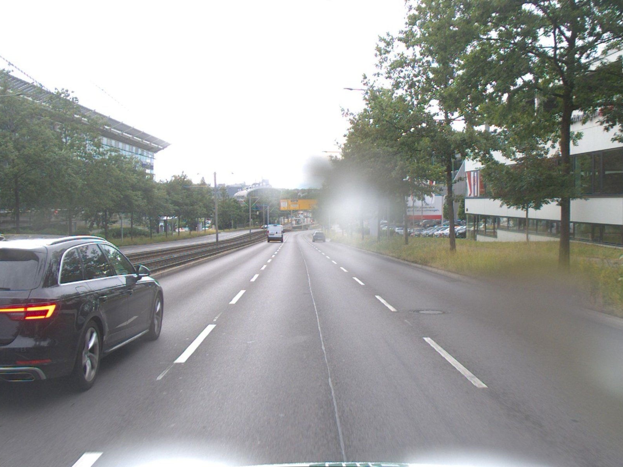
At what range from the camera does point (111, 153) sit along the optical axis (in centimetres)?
6543

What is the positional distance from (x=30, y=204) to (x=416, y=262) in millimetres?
38007

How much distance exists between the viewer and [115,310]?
6.74 meters

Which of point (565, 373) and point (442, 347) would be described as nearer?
point (565, 373)

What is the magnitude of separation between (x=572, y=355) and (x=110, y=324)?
547 centimetres

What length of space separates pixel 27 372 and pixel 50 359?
54cm

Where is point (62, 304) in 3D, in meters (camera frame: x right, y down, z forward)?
(-2.12, 0.58, 5.43)

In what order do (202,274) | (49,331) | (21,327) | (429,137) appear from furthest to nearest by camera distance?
(429,137) > (202,274) > (49,331) > (21,327)

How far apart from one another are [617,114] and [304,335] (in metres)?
8.79

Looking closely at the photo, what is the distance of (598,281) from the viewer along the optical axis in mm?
12191

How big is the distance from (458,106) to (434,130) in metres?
11.0

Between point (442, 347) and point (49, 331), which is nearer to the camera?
point (49, 331)

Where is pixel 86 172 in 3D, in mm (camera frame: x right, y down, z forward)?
(-21829, -5613, 61576)

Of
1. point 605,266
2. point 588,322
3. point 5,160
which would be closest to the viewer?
point 588,322

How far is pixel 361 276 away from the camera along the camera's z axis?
69.6 feet

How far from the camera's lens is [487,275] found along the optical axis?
1814cm

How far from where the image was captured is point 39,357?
178 inches

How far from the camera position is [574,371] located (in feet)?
22.5

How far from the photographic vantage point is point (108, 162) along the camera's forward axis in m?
61.5

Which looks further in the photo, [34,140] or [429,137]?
[34,140]

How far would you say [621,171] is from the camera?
38.4m

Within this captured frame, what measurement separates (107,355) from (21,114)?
160ft

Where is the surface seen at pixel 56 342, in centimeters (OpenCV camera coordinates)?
(-211, 86, 527)
